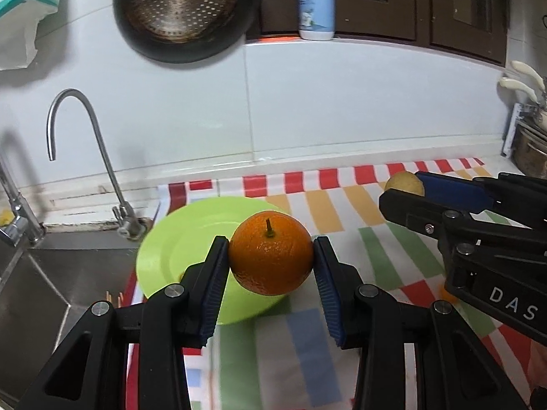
Prompt: Any idea how far the lime green plate at pixel (180, 241) is from the yellowish fruit at pixel (404, 181) (cm)?
Response: 30.2 centimetres

Prompt: How far is it from the pan at pixel (196, 6) over to the orange at pixel (270, 252) (cm)?
Response: 33.1 centimetres

Prompt: Depth of the orange at pixel (270, 252) from the viewer (cm)?
Response: 9.4 centimetres

Prompt: I'm about to grab the orange at pixel (270, 252). How wide is it (cm)?
Response: 3.5 centimetres

Prompt: For this photo, is the striped cloth or the yellowish fruit at pixel (404, 181) closer to the camera?
Response: the yellowish fruit

